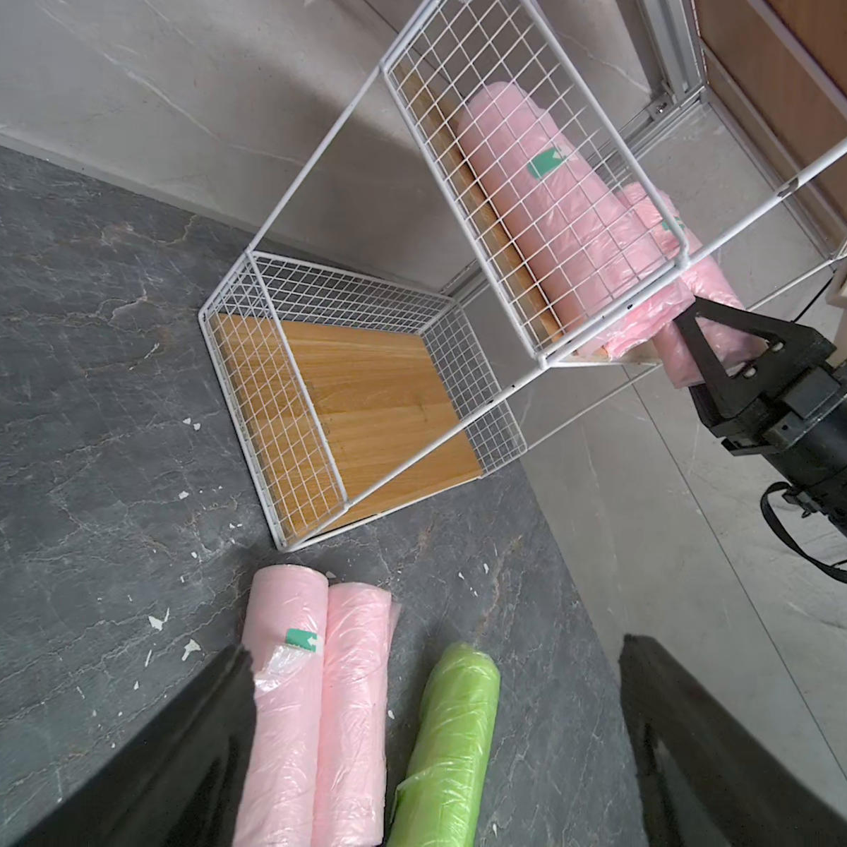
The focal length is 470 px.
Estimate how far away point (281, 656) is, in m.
0.26
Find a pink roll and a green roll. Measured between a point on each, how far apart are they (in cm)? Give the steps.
Pink roll: pixel (289, 595), depth ≈ 29.1 cm
Green roll: pixel (439, 792), depth ≈ 30.4 cm
Gap across the image ≈ 15.4 cm
Depth gap = 30.4 − 29.1 = 1.3 cm
Total distance = √(gap across the image² + depth gap²) = √(15.4² + 1.3²) = 15.5 cm
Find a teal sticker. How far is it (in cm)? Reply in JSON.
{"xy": [548, 160], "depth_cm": 24.1}
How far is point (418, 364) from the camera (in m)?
0.60
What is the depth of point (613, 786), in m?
0.50
